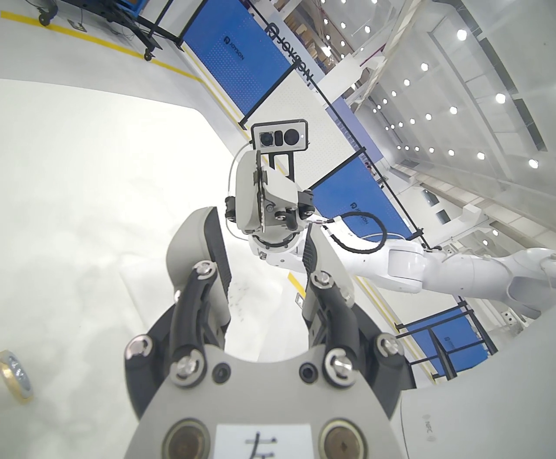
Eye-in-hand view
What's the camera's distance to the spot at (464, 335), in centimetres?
~292.2 cm
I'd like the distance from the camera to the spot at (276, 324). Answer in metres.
~0.461 m
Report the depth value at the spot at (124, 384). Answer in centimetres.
~21.3 cm
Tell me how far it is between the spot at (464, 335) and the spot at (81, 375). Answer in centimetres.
~440.2 cm
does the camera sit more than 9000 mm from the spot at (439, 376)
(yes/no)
No
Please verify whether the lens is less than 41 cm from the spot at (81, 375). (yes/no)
Yes
